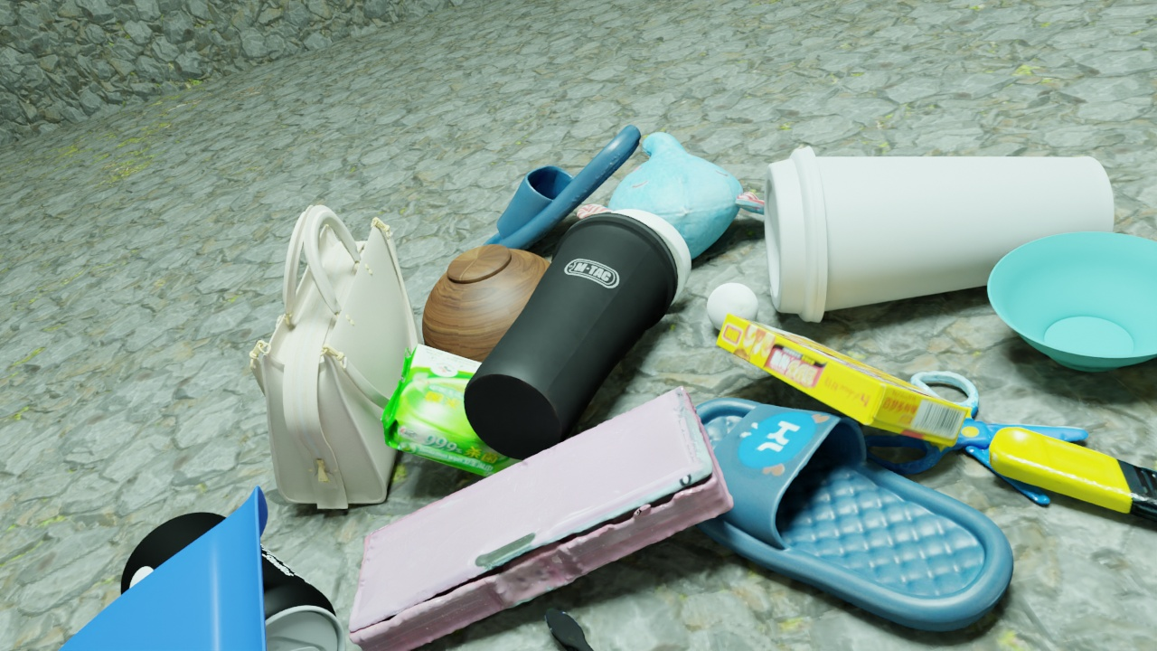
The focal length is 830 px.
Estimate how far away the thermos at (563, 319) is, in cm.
61.3
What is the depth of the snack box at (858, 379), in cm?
52.4
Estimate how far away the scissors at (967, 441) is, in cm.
50.6
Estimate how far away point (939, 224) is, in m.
0.548
